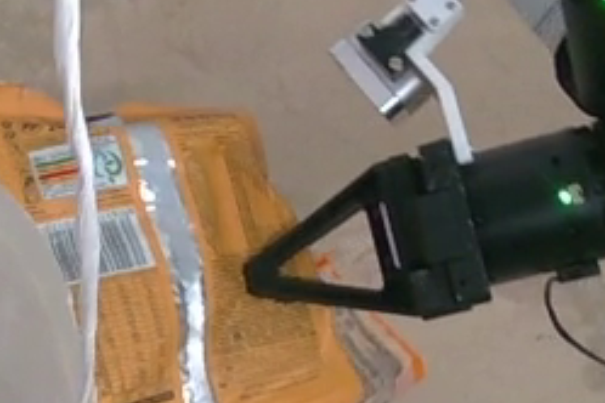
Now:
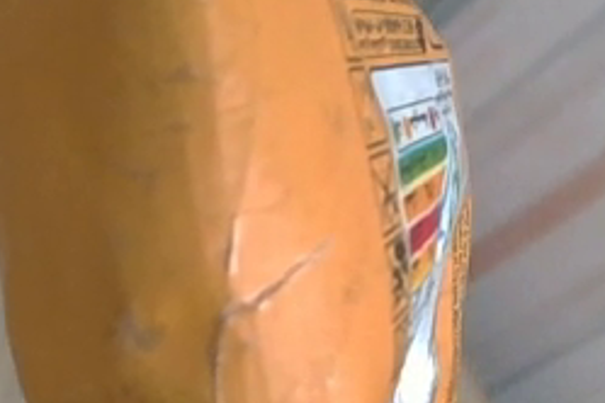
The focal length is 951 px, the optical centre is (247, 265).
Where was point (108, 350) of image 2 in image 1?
moved
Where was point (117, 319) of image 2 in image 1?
moved
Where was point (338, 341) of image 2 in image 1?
moved
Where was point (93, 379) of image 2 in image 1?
moved
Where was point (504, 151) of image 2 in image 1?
out of view
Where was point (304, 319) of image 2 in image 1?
moved
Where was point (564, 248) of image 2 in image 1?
out of view
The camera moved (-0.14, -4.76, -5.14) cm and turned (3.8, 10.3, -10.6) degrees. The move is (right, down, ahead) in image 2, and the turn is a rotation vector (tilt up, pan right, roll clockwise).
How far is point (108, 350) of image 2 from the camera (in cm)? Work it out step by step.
In image 1: it moved, so can't triangulate
Depth: about 7.0 cm
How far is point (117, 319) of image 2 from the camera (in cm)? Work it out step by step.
In image 1: it moved, so can't triangulate
Depth: about 7.0 cm
